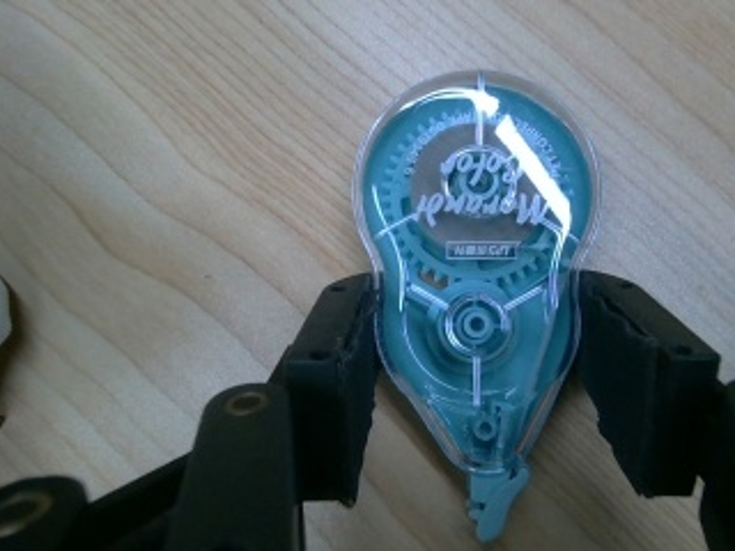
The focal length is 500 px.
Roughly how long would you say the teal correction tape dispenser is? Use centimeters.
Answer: 6.9 cm
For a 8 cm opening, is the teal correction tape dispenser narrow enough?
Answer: yes
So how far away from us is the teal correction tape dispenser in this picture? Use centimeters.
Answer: 9.1 cm
